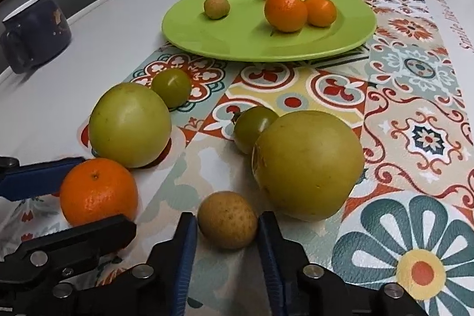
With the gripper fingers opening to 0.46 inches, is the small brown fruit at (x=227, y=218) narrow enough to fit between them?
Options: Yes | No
No
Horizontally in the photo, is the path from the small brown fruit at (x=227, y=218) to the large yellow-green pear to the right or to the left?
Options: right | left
right
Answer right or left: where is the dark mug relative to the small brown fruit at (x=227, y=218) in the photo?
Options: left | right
left
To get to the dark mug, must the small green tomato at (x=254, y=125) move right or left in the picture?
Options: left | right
left
